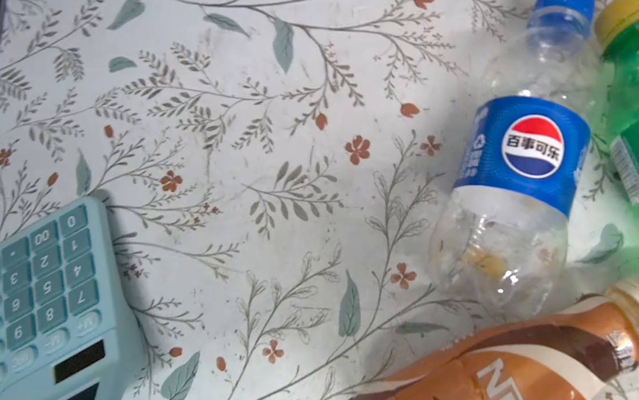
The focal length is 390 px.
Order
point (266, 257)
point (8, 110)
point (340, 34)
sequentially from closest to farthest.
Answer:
point (266, 257) < point (340, 34) < point (8, 110)

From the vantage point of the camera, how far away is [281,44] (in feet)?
0.94

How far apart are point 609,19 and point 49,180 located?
36.5 cm

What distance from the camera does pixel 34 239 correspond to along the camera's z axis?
0.945 feet

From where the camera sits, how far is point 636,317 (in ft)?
0.47

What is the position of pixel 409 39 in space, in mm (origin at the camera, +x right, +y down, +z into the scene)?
(60, -96, 254)

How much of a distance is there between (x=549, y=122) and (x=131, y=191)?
0.862ft

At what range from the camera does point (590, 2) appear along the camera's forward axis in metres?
0.18

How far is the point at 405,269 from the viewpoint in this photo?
217mm

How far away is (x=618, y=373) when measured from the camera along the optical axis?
14.2 centimetres

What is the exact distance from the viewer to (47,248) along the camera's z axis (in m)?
0.28

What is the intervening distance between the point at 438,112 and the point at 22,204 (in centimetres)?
29.5

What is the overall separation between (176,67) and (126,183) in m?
0.08

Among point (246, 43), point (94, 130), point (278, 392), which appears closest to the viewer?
point (278, 392)

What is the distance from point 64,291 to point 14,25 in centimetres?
22.0

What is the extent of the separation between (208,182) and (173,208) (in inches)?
1.11

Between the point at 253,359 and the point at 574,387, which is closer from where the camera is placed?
the point at 574,387

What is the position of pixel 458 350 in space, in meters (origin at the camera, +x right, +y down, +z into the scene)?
(0.062, 0.062, 0.159)

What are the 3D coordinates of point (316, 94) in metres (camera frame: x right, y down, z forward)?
(0.001, -0.063, 0.266)

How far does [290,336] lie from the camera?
0.23m

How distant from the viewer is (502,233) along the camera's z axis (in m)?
0.15

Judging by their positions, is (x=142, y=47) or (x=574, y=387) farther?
(x=142, y=47)

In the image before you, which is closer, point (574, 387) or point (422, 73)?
point (574, 387)
